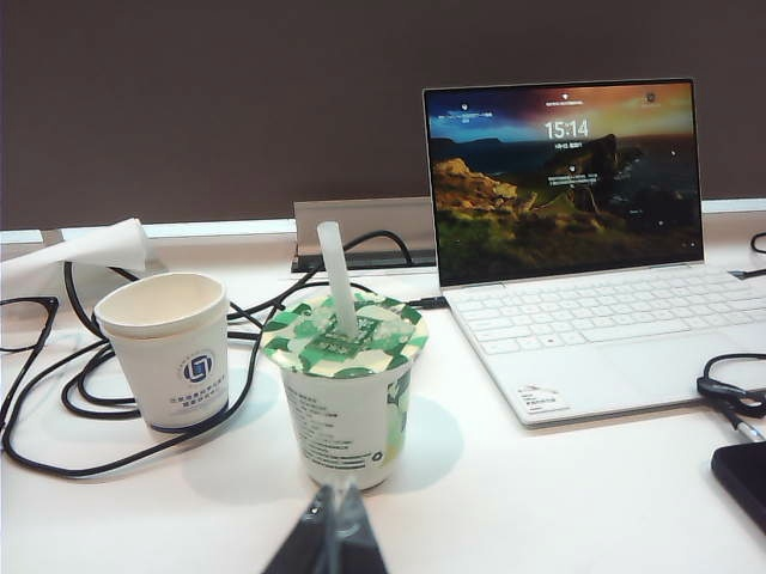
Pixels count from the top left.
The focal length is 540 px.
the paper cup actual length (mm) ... 101
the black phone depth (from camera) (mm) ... 308
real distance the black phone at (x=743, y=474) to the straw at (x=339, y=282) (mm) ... 253
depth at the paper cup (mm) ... 319
